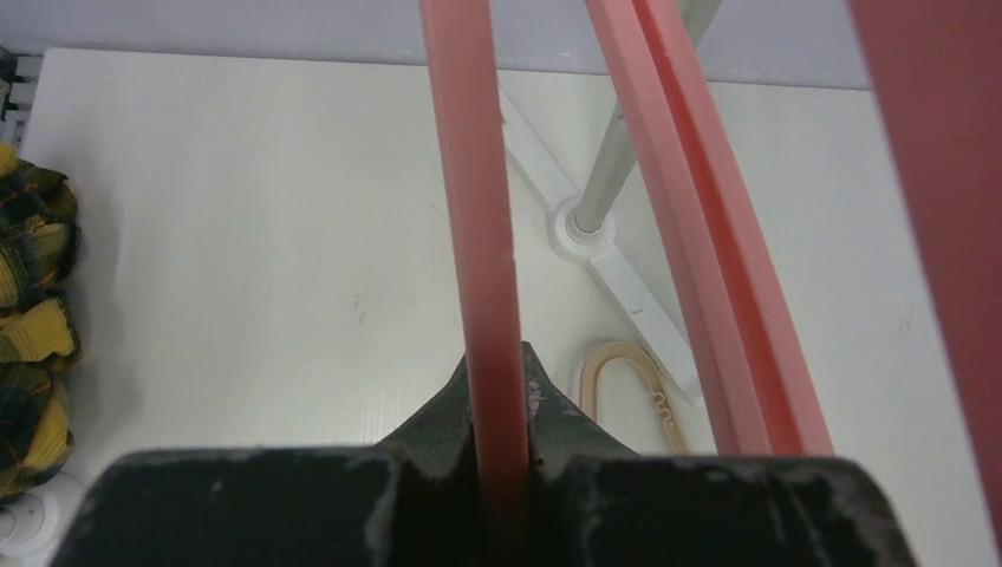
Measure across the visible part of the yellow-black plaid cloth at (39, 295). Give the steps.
True span ≈ 25.9 cm
Edges: (39, 168), (39, 483)
Span in pixels = 483 - 168 = 315 px
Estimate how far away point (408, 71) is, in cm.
50.1
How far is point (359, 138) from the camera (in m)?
0.488
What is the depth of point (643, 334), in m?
0.445
